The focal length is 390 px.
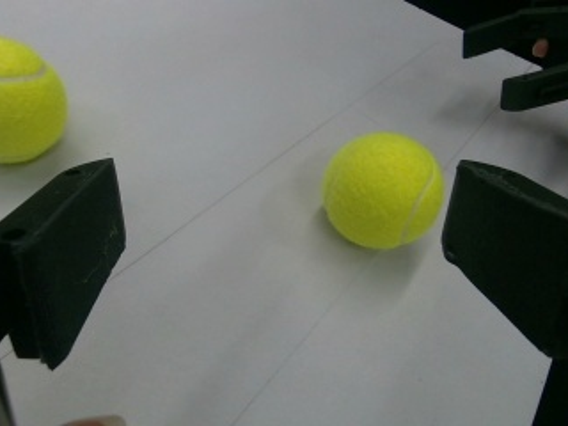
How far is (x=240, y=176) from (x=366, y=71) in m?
0.194

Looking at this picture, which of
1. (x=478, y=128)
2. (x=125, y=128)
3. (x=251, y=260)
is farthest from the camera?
(x=478, y=128)

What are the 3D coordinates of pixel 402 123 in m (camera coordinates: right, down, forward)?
(0.099, -0.076, 0.333)

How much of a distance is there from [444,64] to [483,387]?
0.332 m

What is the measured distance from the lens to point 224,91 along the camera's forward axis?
1.002ft

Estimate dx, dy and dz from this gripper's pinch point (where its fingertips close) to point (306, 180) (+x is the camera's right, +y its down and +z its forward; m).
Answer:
(0.017, -0.018, 0.159)

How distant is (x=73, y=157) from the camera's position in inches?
9.13

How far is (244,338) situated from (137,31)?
0.933ft

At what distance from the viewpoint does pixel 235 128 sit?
0.282 metres

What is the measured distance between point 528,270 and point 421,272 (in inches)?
6.71

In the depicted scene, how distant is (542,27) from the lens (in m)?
0.309

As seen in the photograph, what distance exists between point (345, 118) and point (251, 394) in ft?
0.741

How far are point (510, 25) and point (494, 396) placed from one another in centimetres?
27.8

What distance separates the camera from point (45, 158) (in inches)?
8.90

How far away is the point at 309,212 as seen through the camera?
0.250 metres

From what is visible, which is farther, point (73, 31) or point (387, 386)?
point (73, 31)

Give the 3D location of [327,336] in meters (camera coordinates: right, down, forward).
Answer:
(0.022, 0.064, 0.202)

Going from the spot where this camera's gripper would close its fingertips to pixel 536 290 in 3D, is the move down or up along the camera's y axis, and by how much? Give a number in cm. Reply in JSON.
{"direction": "down", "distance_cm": 1.9}

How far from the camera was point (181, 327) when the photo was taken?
18.6 centimetres

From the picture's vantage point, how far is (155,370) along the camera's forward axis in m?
0.172

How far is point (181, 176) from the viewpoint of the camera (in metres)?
0.243

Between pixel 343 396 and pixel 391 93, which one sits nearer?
pixel 343 396

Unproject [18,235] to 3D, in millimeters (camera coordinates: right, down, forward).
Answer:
(-46, 4, 63)

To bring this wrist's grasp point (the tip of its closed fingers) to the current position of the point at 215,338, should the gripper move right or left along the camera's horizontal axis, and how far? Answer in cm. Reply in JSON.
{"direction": "left", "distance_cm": 3.1}

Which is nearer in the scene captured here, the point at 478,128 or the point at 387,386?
the point at 387,386

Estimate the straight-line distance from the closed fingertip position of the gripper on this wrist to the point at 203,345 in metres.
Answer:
0.109

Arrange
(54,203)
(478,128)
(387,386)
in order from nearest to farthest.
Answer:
(54,203)
(387,386)
(478,128)
